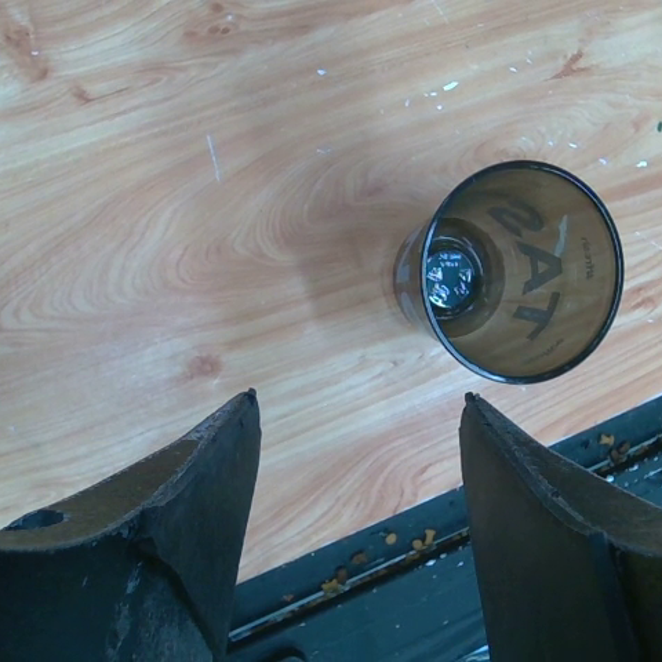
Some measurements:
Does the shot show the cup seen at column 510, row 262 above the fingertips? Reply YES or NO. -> YES.
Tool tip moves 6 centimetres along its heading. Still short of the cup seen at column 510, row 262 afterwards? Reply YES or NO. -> YES.
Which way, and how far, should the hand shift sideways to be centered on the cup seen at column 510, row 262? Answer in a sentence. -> To be in line with the cup seen at column 510, row 262, the fingertips should slide 7.7 centimetres right.
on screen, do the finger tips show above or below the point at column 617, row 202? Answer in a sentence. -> The finger tips appear below the point at column 617, row 202 in the frame.
